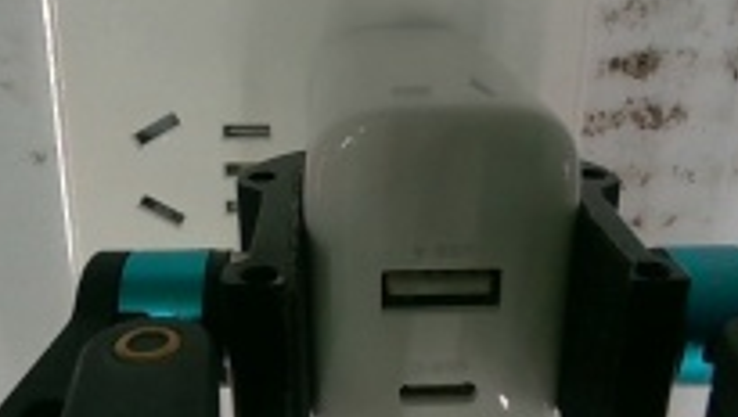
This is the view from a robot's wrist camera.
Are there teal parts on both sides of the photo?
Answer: Yes, on both sides.
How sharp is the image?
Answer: Somewhat blurry and low-resolution.
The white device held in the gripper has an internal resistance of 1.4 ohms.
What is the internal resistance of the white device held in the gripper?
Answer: Its internal resistance is 1.4 ohms.
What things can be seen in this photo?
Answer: A white device with ports held between black gripper jaws with teal parts, above a pale surface with small dark marks.
what depth is the spot at pixel 703,109 at
Use millimeters. Roughly is fine.
Answer: 164 mm.
